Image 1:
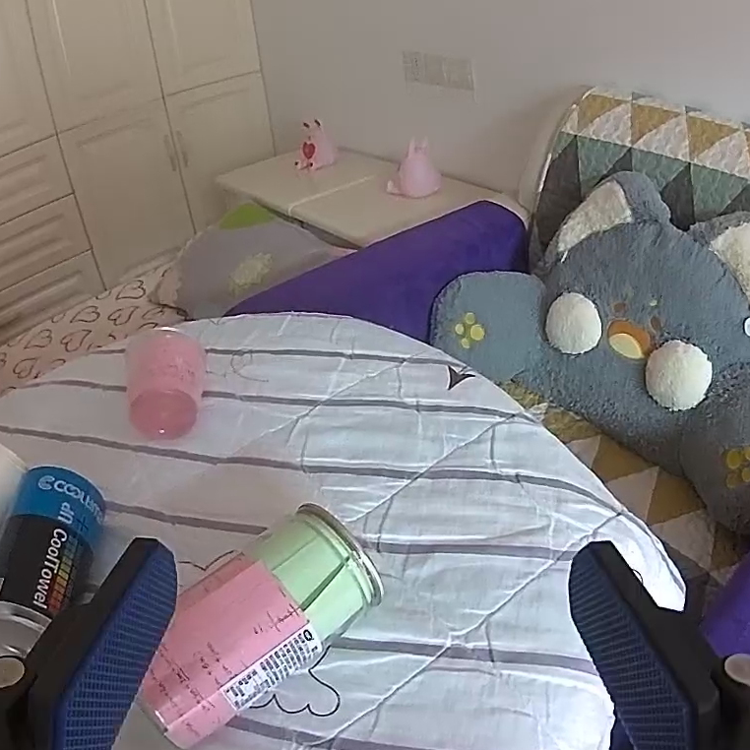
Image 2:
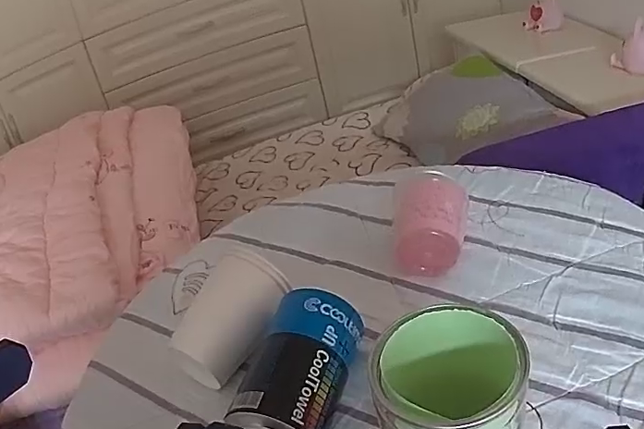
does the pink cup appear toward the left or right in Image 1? Left.
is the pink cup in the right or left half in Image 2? Right.
